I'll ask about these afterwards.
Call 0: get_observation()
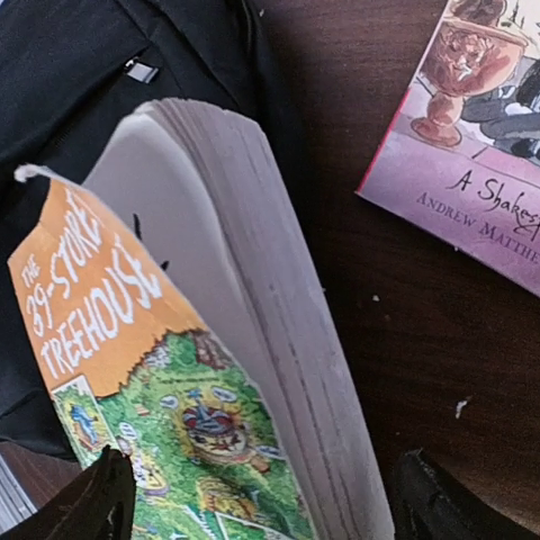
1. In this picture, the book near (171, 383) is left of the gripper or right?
left
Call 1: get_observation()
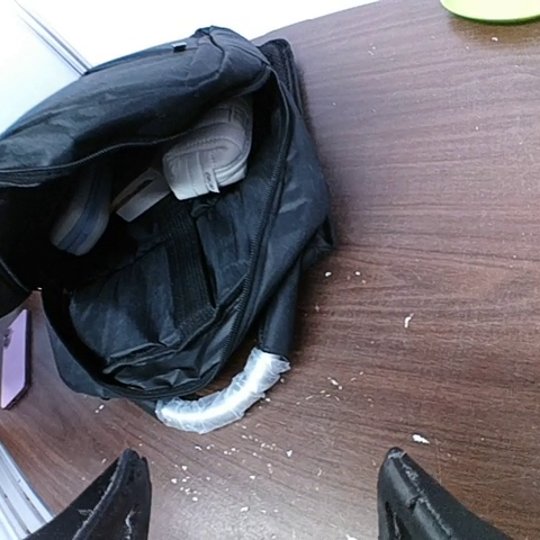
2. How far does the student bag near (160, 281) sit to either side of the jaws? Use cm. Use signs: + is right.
-8.6
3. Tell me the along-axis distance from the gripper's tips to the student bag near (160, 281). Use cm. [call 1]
23.2
